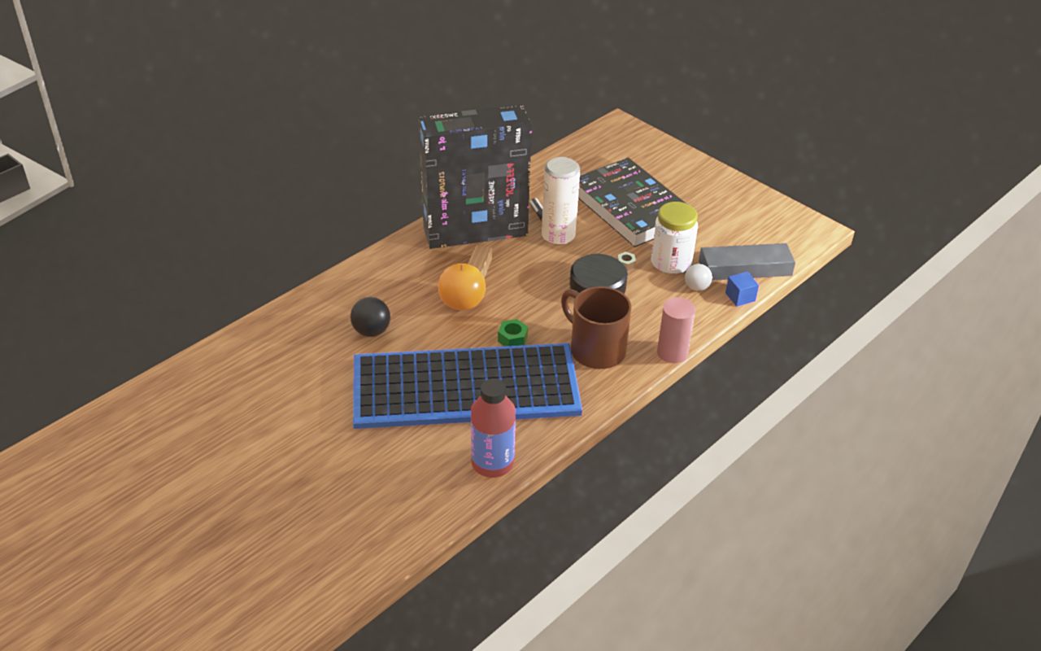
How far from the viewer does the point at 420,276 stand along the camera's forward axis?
1.72 metres

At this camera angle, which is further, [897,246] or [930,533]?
[897,246]

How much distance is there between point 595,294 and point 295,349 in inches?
16.83

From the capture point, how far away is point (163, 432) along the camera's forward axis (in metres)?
1.48

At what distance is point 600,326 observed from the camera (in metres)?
1.53

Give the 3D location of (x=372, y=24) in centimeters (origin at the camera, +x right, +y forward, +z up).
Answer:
(-46.2, 356.9, 94.1)

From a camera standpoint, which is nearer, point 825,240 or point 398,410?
point 398,410

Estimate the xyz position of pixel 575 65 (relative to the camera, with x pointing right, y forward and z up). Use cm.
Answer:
(16.4, 341.2, 77.8)

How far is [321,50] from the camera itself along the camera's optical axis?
3447 mm

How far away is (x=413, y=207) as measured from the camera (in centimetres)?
287.3

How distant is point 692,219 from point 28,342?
156.5 centimetres

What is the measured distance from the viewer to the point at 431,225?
174.0 cm

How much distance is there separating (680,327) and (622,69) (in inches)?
78.93

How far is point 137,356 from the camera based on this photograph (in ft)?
8.07

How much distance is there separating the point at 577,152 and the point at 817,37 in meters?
1.90

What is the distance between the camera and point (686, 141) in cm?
312.4

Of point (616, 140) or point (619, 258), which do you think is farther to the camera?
point (616, 140)
